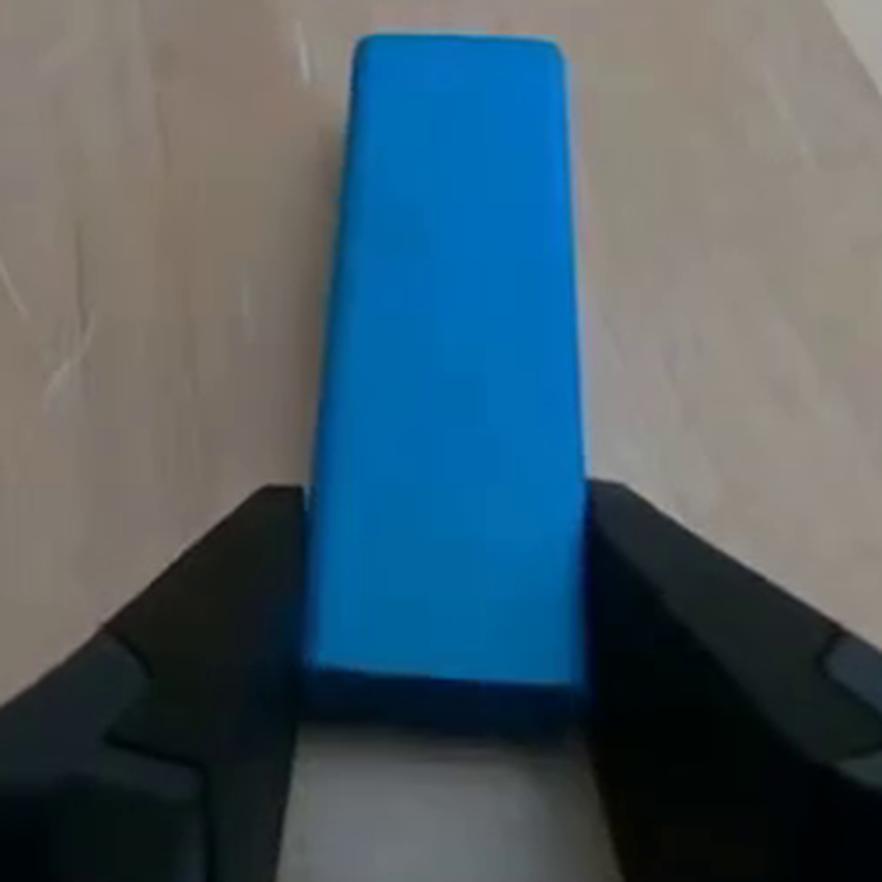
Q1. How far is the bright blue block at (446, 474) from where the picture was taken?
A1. 3.9 inches

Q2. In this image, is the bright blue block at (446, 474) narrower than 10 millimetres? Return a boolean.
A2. False

